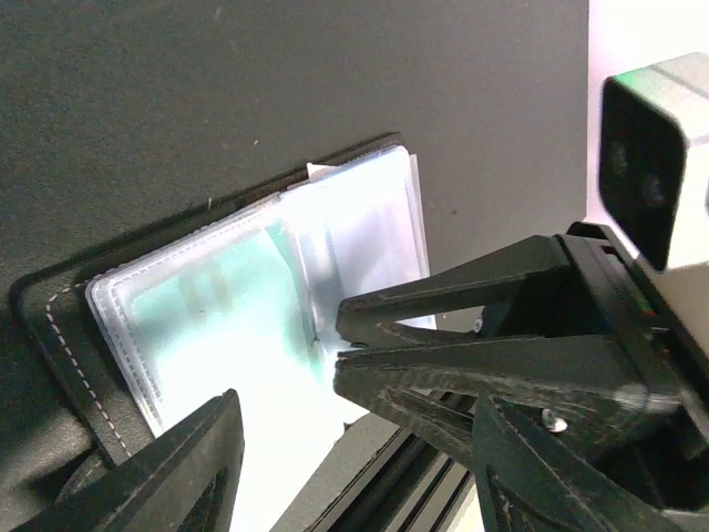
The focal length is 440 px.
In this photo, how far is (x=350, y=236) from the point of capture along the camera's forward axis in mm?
164

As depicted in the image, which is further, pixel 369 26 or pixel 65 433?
pixel 369 26

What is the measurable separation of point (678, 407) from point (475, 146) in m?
0.20

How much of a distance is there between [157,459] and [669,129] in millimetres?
119

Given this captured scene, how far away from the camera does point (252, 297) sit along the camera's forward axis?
127 millimetres

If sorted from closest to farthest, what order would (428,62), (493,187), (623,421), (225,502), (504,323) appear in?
(225,502), (623,421), (504,323), (428,62), (493,187)

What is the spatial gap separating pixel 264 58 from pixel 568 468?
0.438 ft

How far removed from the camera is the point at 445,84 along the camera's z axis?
233 millimetres

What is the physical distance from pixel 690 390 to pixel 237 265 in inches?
4.86

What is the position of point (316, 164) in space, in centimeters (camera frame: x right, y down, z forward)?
(-1.4, -3.8, 15.7)

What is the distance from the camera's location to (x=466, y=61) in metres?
0.25

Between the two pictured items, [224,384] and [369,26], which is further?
[369,26]

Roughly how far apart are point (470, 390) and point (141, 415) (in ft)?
0.28

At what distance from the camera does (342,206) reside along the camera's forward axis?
0.16 meters

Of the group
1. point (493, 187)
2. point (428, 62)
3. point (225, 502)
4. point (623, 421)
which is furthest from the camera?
point (493, 187)

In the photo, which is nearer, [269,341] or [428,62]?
[269,341]

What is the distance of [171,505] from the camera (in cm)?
6.3

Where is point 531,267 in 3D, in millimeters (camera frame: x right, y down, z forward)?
(58, -1, 143)

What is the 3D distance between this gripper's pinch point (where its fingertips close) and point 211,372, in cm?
4.5

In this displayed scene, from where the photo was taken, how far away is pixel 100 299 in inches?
3.59

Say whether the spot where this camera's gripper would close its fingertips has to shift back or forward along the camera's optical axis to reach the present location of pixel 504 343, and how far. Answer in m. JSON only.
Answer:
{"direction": "forward", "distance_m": 0.025}

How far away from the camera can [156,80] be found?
0.11m

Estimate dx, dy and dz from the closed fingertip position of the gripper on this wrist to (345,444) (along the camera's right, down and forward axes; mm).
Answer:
(-5, 40, 86)

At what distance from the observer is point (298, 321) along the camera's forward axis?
5.63 inches

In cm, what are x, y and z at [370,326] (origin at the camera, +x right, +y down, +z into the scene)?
(0.5, 2.0, 15.3)

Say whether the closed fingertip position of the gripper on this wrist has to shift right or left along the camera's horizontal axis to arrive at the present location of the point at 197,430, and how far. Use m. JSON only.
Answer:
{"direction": "left", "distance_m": 0.028}

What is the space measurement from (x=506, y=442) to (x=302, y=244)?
0.09 m
